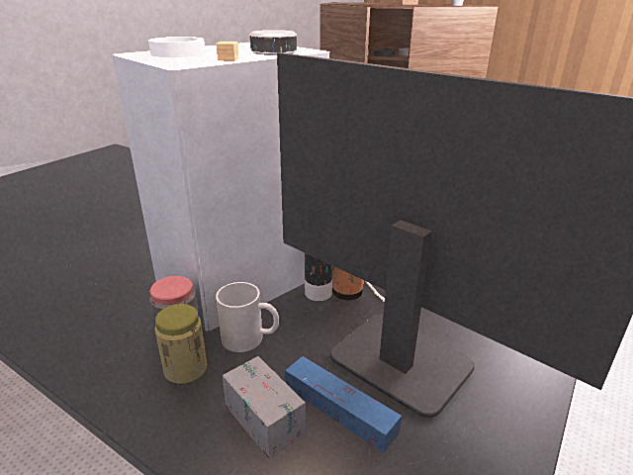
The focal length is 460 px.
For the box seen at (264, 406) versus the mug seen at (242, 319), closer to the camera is the box.
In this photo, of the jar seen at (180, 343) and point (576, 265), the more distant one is the jar seen at (180, 343).
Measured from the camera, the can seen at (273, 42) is 32 inches away.
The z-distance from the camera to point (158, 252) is 38 inches.
